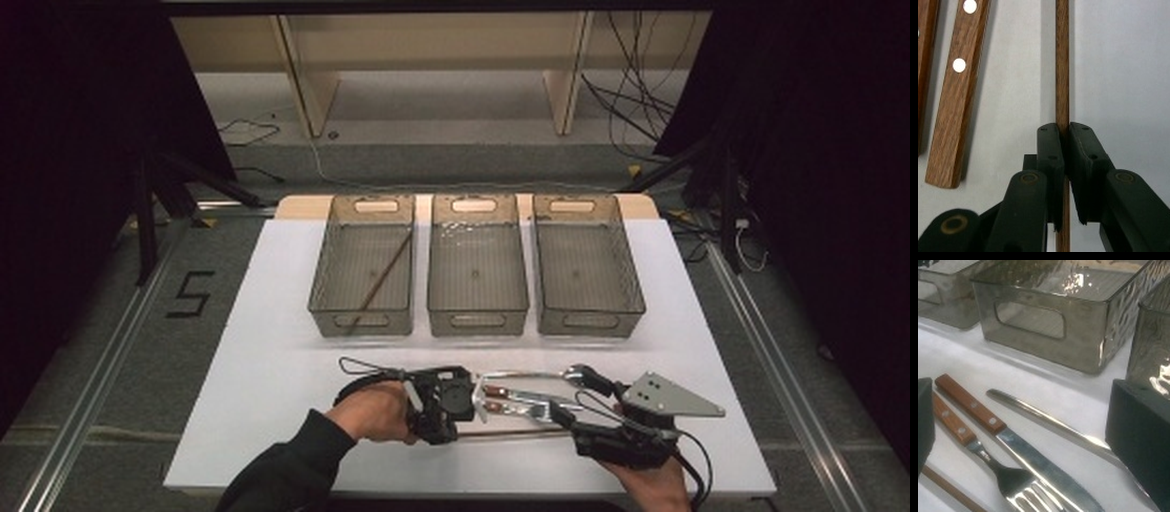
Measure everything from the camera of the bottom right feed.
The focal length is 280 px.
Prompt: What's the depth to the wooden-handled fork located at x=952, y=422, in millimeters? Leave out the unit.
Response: 223

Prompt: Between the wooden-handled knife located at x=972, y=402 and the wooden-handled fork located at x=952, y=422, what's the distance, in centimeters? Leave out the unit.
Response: 2.7

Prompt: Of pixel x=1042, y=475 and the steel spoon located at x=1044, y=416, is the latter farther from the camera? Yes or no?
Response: Yes

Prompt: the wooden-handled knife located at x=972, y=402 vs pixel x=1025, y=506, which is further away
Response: wooden-handled knife located at x=972, y=402

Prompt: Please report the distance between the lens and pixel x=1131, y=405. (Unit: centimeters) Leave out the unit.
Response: 9.5

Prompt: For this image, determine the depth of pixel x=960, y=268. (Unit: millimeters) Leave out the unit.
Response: 489

